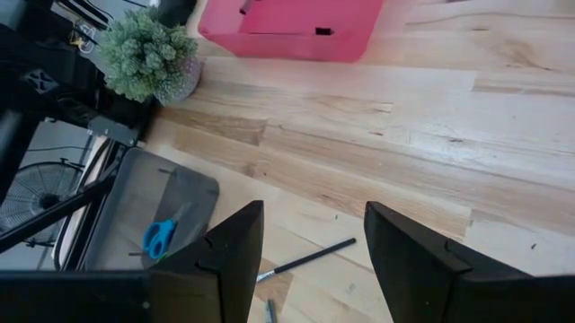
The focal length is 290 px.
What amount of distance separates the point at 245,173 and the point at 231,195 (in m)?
0.038

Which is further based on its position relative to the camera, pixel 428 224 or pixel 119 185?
pixel 119 185

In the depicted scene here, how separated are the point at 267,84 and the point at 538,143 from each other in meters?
0.321

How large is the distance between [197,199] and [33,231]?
0.922ft

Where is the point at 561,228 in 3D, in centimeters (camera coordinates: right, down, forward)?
(21.5, 5.1, 22.8)

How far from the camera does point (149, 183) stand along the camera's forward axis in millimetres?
516

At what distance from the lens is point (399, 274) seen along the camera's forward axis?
0.264 feet

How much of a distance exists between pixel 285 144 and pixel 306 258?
0.483ft

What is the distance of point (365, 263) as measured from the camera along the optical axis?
0.300 m

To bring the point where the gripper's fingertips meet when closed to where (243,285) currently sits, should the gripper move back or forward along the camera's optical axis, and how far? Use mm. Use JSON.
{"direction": "back", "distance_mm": 31}

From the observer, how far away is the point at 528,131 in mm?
254

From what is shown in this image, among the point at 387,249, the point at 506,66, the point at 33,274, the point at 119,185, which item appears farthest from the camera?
the point at 119,185

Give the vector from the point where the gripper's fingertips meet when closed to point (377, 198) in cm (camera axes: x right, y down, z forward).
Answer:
(8.4, 1.8, 20.0)

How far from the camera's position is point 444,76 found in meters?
0.302

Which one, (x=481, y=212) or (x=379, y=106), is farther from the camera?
(x=379, y=106)

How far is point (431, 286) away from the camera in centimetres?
6.6

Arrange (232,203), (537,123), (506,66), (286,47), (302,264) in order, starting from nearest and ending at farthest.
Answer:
(537,123) < (506,66) < (302,264) < (286,47) < (232,203)

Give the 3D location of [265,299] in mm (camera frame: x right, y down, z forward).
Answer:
(-27, 163, 351)

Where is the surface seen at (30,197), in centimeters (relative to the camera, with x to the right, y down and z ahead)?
(-172.1, 22.8, 194.5)

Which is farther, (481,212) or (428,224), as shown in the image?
(428,224)

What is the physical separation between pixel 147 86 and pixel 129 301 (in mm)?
458

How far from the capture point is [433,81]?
1.005ft

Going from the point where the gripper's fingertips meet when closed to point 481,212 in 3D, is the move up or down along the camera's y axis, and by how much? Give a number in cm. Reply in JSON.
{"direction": "down", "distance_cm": 2.5}

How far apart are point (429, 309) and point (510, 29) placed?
12.75 inches

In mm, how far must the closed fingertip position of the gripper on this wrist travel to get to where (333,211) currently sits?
228

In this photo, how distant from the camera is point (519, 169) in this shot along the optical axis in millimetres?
251

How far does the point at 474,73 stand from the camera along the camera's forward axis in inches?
11.29
